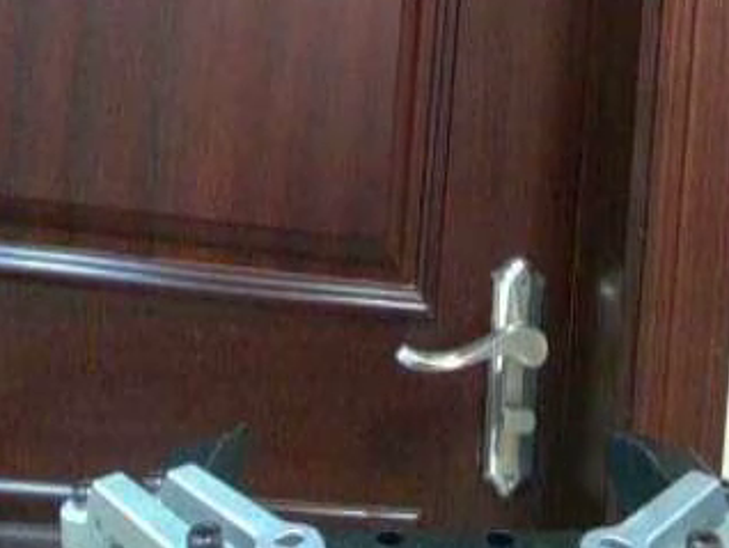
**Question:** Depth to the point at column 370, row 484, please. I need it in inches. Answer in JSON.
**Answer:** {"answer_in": 23.7}

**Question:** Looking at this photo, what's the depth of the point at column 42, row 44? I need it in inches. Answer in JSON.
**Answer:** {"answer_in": 22.0}

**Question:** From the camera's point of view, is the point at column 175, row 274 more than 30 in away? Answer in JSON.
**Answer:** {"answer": false}

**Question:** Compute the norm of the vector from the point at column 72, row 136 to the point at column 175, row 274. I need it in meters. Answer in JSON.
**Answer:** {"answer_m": 0.109}

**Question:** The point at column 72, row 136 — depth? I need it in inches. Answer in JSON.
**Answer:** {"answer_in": 22.3}

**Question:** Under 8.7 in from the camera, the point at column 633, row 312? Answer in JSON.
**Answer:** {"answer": false}

